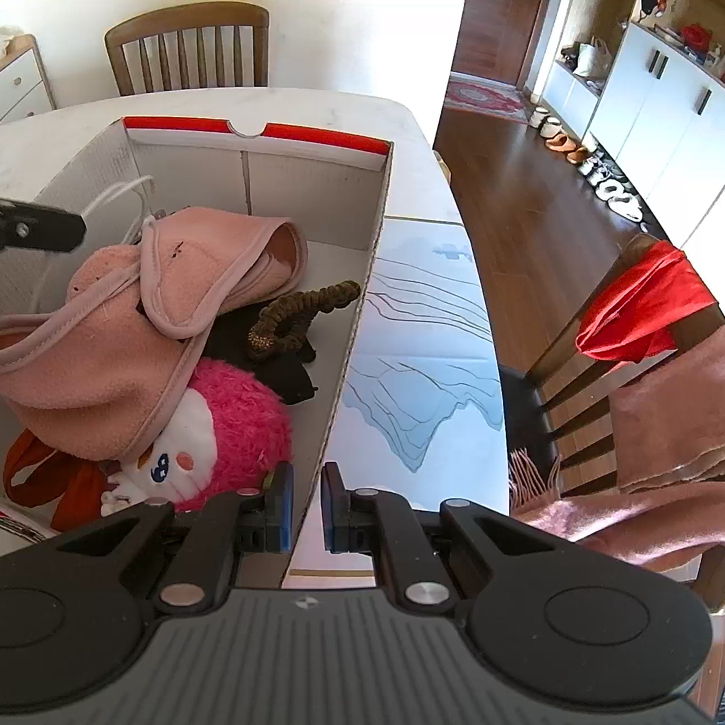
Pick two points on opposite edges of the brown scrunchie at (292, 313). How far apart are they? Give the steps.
Actual size ≈ 6.2 cm
Edges: (249, 357), (330, 286)
Apparent size = sqrt((330 - 249)^2 + (357 - 286)^2) = 108 px
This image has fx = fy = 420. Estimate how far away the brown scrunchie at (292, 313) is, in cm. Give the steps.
Depth = focal length * actual size / apparent size = 420 * 6.2 / 108 = 24.1 cm
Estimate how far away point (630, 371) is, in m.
0.46
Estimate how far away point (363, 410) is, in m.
0.27
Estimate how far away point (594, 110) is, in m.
1.61
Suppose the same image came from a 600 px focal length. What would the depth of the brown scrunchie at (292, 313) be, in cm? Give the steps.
Depth = focal length * actual size / apparent size = 600 * 6.2 / 108 = 34.4 cm
